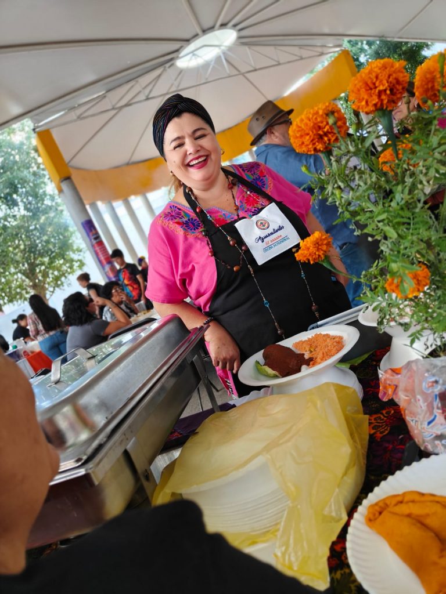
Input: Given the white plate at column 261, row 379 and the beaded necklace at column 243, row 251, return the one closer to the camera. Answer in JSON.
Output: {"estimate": "white plate"}
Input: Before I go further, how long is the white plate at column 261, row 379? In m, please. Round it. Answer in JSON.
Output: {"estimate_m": 0.3}
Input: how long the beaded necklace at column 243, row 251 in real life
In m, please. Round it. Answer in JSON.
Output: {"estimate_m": 0.5}
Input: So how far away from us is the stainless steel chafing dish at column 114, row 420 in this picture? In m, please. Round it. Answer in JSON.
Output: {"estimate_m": 1.3}
